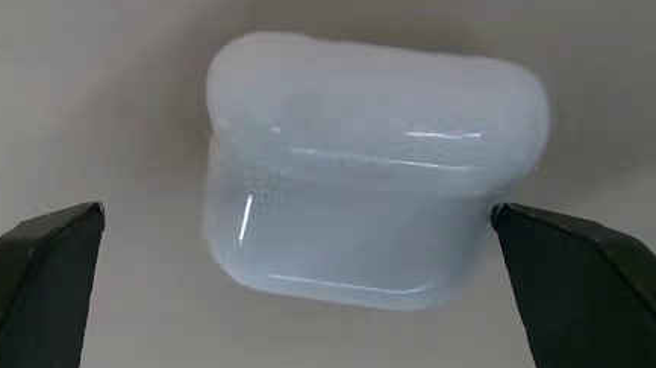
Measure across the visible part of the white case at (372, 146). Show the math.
Actual span ~ 4.4 cm
Endpoints: (352, 303), (385, 48)
Span in pixels = sqrt((385 - 352)**2 + (303 - 48)**2) = 257 px
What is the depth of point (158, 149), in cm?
11.2
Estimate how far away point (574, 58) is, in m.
0.101
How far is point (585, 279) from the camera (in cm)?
7.7
